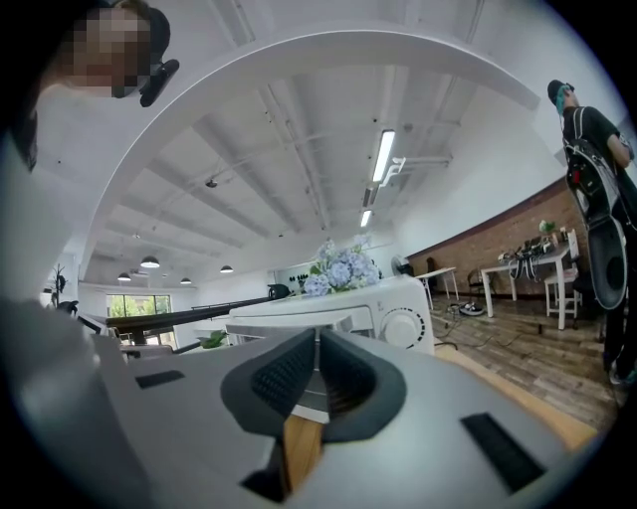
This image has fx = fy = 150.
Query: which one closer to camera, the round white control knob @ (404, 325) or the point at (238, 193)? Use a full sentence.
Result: Of the round white control knob @ (404, 325) and the point at (238, 193), the one in front from the camera's view is the round white control knob @ (404, 325).
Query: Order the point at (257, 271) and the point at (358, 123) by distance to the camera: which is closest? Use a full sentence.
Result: Between the point at (358, 123) and the point at (257, 271), the nearer to the camera turns out to be the point at (358, 123).
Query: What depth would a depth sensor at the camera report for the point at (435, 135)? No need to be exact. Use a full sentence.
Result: The point at (435, 135) is at a depth of 2.1 meters.
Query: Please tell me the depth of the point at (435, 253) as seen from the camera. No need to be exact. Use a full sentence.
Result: The distance from the camera to the point at (435, 253) is 3.8 meters.
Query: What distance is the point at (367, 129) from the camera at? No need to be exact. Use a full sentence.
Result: The z-distance from the camera to the point at (367, 129) is 2.1 meters.
